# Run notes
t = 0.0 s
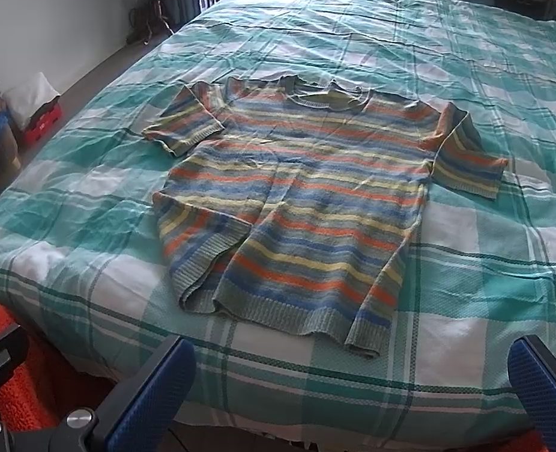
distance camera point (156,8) roughly 222.9 centimeters
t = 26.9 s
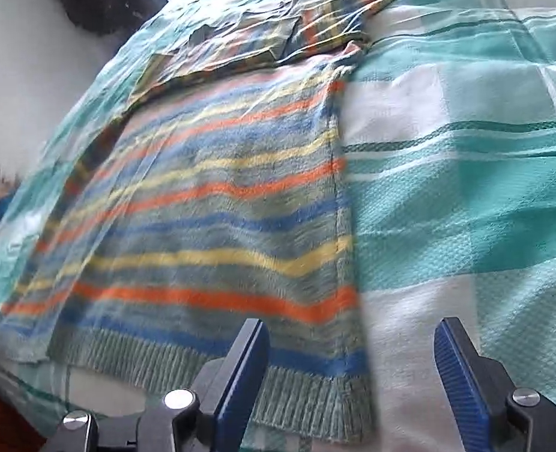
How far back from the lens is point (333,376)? roughly 14.4 centimeters
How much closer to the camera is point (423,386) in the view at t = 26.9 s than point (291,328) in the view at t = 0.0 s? 21.3 centimeters
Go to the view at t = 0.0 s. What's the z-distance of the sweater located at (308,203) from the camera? roughly 45.4 centimeters
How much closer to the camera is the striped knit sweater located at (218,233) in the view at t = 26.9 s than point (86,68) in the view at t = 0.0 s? 188.5 centimeters
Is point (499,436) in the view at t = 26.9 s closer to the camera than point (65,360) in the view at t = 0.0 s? yes
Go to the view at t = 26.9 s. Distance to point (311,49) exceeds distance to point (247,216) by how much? roughly 13.4 centimeters
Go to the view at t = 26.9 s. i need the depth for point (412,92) roughly 22.9 centimeters
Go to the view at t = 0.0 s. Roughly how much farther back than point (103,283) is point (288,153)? roughly 16.1 centimeters
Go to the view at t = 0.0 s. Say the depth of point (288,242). roughly 40.7 centimeters
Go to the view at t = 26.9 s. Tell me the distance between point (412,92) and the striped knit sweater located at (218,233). roughly 15.7 centimeters
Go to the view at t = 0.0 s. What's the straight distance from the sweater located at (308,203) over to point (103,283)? roughly 26.2 centimeters
